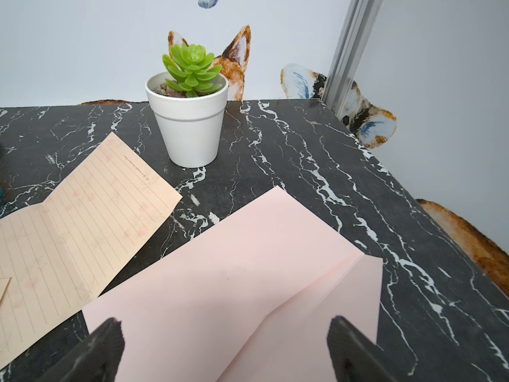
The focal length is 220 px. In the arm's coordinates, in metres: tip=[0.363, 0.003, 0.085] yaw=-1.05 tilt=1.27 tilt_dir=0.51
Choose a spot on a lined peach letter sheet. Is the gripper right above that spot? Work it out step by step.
Lined peach letter sheet: pixel (62, 246)
Spot straight below the gripper: (224, 369)
Error right in the picture ≈ -0.149 m
Error up in the picture ≈ 0.086 m
Picture right, in the arm's axes = (cos(yaw), sin(yaw)) = (cos(-1.05), sin(-1.05)) = (0.498, -0.867)
Picture up, in the arm's axes = (-sin(yaw), cos(yaw)) = (0.867, 0.498)
Move = error right × picture right + error up × picture up = -0.149 × (0.498, -0.867) + 0.086 × (0.867, 0.498) = (0.000, 0.172) m
Target = tip + move = (0.363, 0.003) + (0.000, 0.172) = (0.363, 0.175) m
Distance to move = √(0.000² + 0.172²) = 0.172 m
Lined up (within 0.02 m)? 0.172 ≥ 0.02, so no
